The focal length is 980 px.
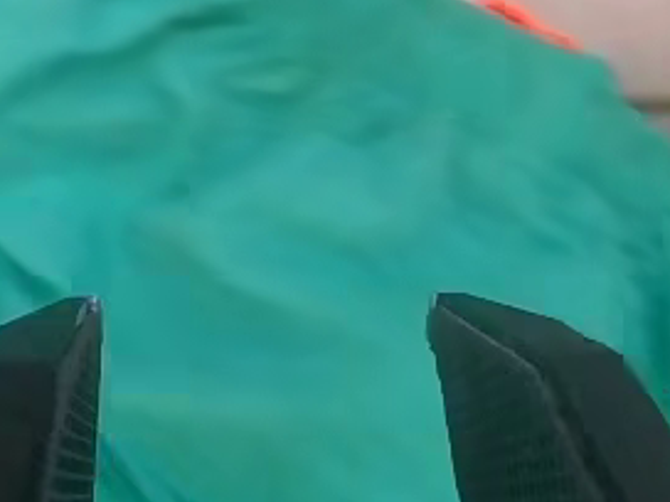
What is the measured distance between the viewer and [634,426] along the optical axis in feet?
0.245

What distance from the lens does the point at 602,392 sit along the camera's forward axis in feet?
0.257

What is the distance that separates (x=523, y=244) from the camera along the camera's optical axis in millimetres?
271

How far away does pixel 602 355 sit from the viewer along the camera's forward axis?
83 millimetres

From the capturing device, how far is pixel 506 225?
0.274m

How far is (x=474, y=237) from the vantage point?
0.270 metres

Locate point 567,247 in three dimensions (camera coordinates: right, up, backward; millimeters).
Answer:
(61, 1, -271)

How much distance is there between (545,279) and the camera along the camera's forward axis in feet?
0.860

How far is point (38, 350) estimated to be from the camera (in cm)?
8.0

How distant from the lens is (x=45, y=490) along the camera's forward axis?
0.216ft
